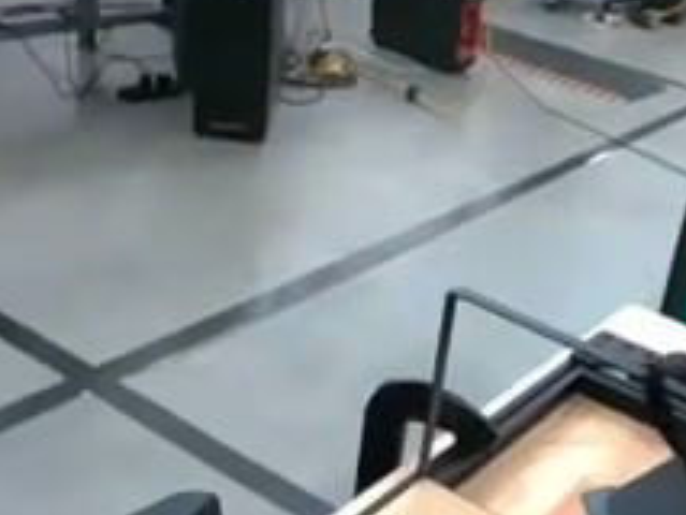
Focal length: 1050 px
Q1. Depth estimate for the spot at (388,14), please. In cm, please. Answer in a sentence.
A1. Measured from the camera, the spot at (388,14) is 487 cm away.

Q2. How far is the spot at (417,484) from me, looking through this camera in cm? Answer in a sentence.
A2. The spot at (417,484) lies at roughly 64 cm from the camera.

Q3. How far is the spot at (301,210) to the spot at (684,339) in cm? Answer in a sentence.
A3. A string stretched from the spot at (301,210) to the spot at (684,339) would measure 244 cm.

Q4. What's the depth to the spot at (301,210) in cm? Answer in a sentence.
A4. The spot at (301,210) has a depth from the camera of 331 cm.

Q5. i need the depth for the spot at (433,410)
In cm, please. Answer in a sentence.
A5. From the lens, the spot at (433,410) is about 70 cm away.

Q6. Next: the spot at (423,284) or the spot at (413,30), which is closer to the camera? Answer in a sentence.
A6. Between the spot at (423,284) and the spot at (413,30), the one closer to the camera is the spot at (423,284).

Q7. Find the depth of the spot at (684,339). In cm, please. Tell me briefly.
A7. The spot at (684,339) is at a depth of 92 cm.

